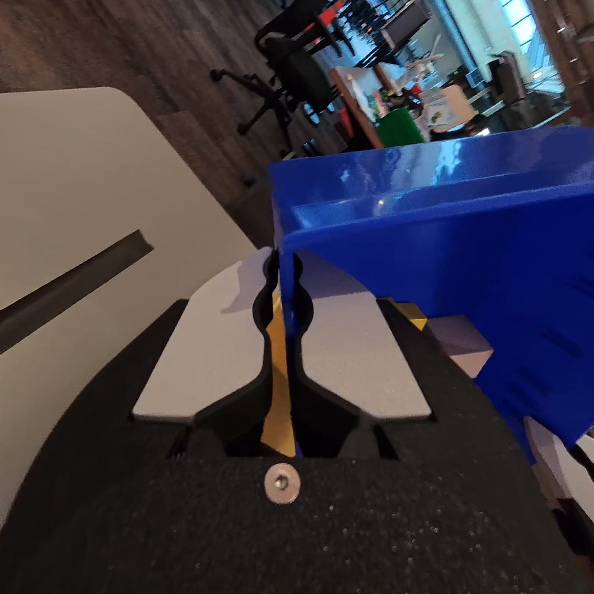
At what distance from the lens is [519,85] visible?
1798 mm

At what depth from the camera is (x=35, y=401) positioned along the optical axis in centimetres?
20.1

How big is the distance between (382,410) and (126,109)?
0.428 metres

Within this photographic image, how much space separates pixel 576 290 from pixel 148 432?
0.262 meters

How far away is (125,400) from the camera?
0.218ft

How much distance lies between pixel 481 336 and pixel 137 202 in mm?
350

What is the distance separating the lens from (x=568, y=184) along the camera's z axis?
95mm

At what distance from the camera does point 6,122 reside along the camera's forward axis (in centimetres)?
23.6

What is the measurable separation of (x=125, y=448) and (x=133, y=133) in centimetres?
38.8

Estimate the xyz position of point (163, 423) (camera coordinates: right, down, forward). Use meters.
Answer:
(-0.028, 0.025, 0.063)

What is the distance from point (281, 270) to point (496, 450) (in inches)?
2.60

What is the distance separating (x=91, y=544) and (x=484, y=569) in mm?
54

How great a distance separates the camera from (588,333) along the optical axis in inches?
8.28

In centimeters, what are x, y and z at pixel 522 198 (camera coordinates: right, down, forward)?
(6.6, -3.0, 9.0)

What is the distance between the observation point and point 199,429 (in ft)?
0.208

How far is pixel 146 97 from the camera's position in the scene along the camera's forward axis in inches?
51.03

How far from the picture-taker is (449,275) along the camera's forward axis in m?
0.232

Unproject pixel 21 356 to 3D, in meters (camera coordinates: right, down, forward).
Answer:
(-0.187, 0.038, 0.202)
